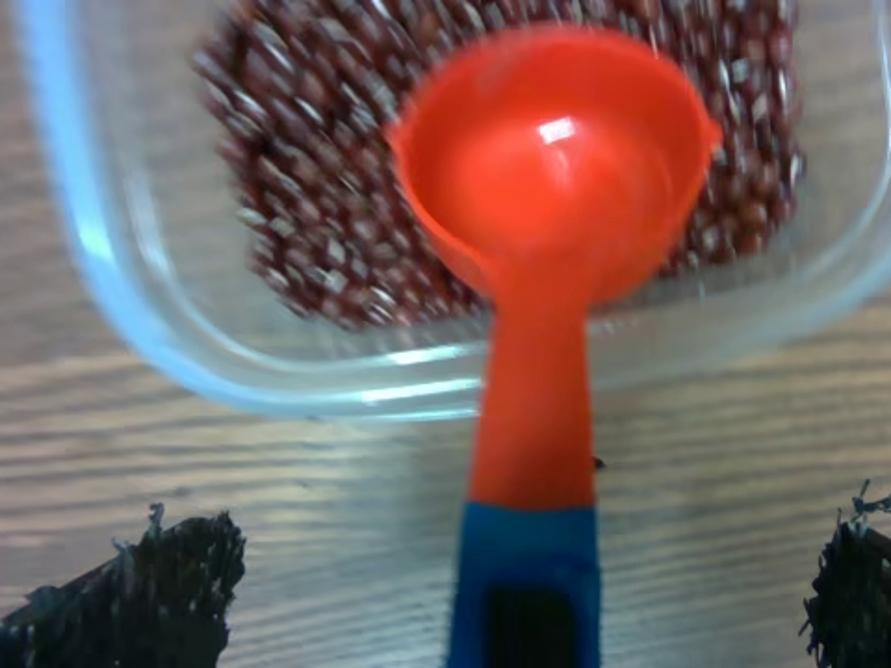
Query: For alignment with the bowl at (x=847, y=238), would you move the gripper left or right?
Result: Right.
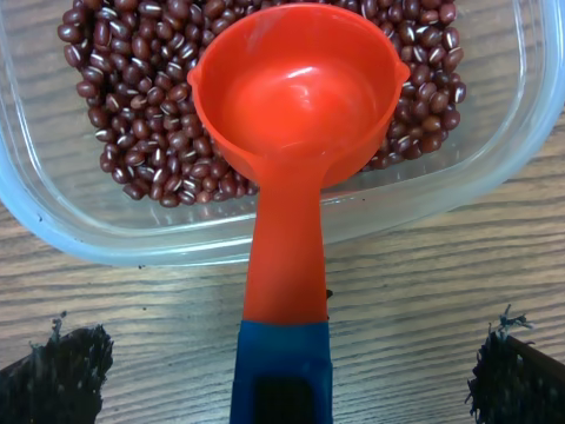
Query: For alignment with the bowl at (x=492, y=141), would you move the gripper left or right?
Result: Right.
